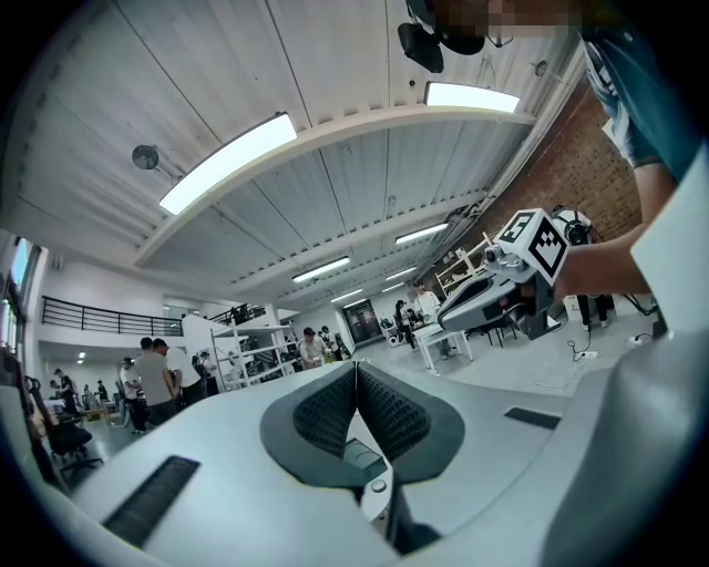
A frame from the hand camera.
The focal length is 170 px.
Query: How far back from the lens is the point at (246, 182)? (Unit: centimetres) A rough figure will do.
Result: 190 centimetres
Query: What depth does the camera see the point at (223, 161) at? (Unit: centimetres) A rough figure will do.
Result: 109 centimetres
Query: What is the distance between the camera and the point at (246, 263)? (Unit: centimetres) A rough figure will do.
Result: 360 centimetres
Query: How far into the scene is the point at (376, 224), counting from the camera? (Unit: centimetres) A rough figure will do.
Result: 426 centimetres
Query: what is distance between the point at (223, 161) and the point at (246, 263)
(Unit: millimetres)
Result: 2976 millimetres
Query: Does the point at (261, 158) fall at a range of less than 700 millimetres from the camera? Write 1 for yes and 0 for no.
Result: 0
